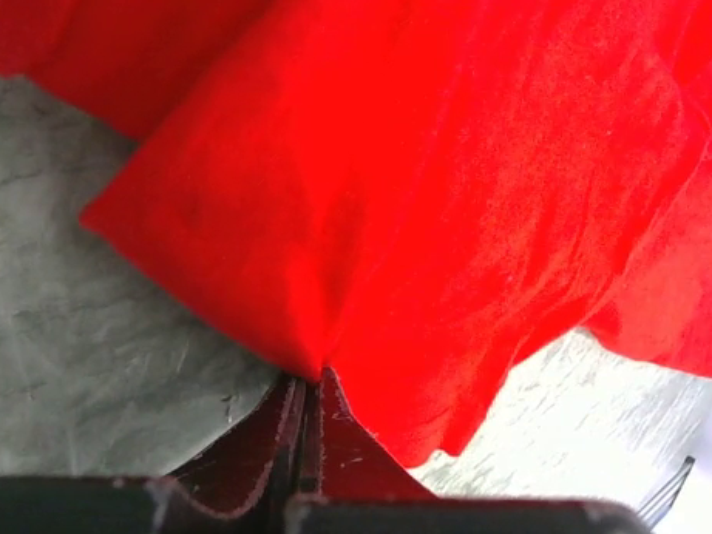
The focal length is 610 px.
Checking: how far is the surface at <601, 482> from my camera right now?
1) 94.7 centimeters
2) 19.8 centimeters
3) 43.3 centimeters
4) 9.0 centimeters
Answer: 3
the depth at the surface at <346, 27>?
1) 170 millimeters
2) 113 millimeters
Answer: 2
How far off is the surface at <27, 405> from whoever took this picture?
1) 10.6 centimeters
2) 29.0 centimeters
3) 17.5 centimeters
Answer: 1
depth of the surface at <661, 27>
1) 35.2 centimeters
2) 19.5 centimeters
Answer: 2
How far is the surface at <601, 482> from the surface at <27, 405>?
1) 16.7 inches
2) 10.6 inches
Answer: 1
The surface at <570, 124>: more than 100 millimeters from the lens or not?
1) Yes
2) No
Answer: 1
